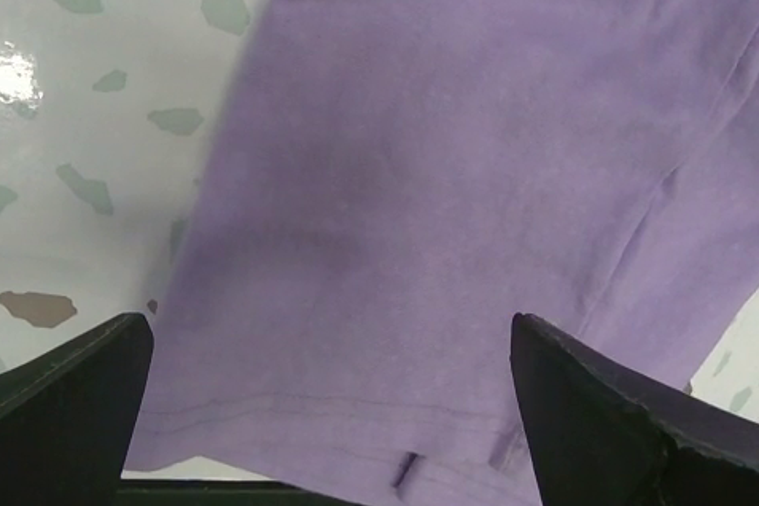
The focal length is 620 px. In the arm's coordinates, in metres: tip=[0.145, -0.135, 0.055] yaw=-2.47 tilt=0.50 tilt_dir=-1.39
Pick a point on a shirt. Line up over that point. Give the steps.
Shirt: at (320, 252)
Going straight down, the gripper lands at: (294, 243)
Offset right in the image ≈ 0.008 m
Offset up in the image ≈ -0.004 m
Image right, in the arm's axes = (cos(yaw), sin(yaw)) = (cos(-2.47), sin(-2.47)) = (-0.783, -0.622)
Image up, in the arm's axes = (-sin(yaw), cos(yaw)) = (0.622, -0.783)
Move = offset right · image right + offset up · image up = 0.008 · (-0.783, -0.622) + (-0.004) · (0.622, -0.783) = (-0.009, -0.002) m
Goal = tip + move = (0.145, -0.135) + (-0.009, -0.002) = (0.136, -0.137) m
Length of the move = √((-0.009)² + (-0.002)²) = 0.009 m
Lined up before the move (within 0.02 m)? 0.009 < 0.02, so yes
